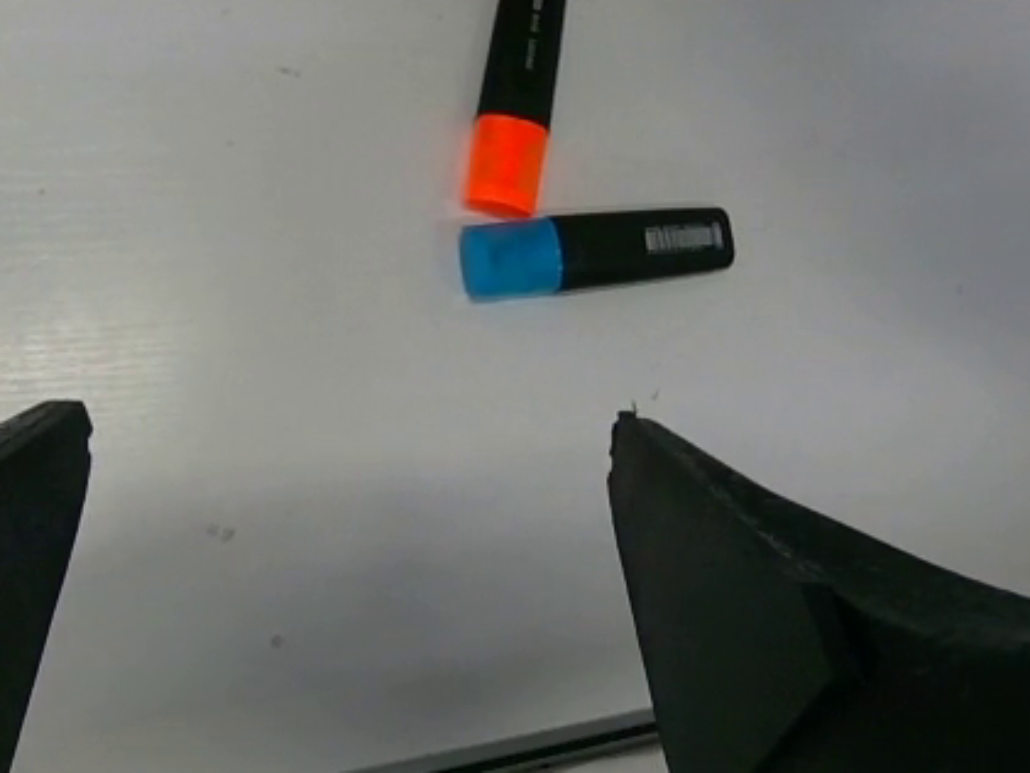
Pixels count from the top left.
Quick one: is the blue-ended highlighter at pixel (595, 250) under 6.1 cm wide?
[A] Yes [B] No
Answer: A
What is the distance between the camera and the blue-ended highlighter at pixel (595, 250)?
[A] 73.3 cm [B] 15.6 cm [C] 33.8 cm
Answer: C
Camera distance of the orange-ended highlighter at pixel (517, 74)?
[A] 64.4 cm [B] 34.1 cm
Answer: B
